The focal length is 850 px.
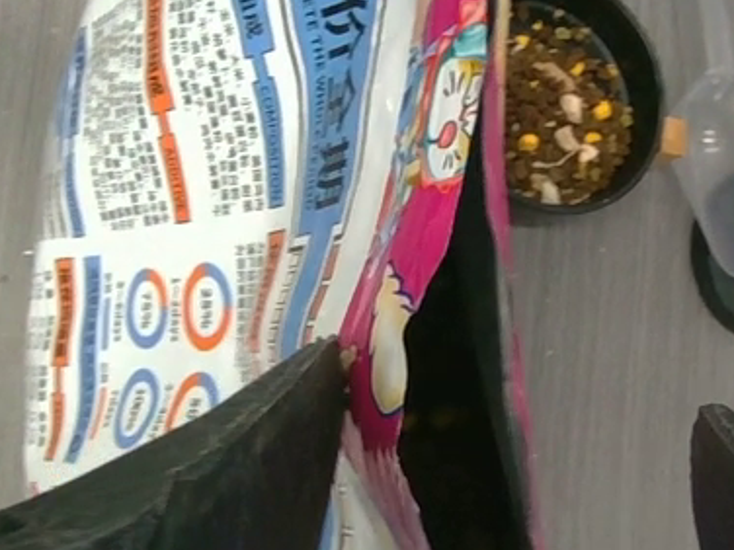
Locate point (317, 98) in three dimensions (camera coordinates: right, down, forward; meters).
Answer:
(-0.010, -0.041, 0.207)

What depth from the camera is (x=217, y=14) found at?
0.229m

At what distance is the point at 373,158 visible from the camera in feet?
0.589

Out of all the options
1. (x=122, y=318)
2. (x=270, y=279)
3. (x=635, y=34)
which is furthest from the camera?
(x=635, y=34)

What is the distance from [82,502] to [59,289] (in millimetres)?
241

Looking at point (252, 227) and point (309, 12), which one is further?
point (252, 227)

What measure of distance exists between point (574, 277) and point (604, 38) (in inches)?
5.32

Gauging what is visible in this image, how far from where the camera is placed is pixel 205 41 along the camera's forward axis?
0.234 m

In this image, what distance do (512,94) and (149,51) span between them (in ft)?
0.738

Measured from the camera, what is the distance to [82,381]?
0.295 m

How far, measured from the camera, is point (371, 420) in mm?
139

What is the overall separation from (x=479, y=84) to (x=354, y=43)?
0.189 feet

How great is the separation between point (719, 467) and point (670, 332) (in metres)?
0.412

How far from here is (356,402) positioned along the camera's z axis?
5.64 inches

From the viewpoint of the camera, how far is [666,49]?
19.84 inches

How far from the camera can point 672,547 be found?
0.111m

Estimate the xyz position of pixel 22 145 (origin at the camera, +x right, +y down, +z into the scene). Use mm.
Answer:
(-153, -58, 423)

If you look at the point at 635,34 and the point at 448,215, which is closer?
the point at 448,215

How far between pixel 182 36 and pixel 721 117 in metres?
0.351

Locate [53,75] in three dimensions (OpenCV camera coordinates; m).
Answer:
(-0.140, -0.091, 0.427)

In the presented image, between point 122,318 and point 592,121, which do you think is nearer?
point 122,318

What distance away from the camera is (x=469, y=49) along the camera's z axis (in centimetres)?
14.6

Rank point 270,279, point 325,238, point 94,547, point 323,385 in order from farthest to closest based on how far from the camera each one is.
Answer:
1. point 270,279
2. point 325,238
3. point 323,385
4. point 94,547
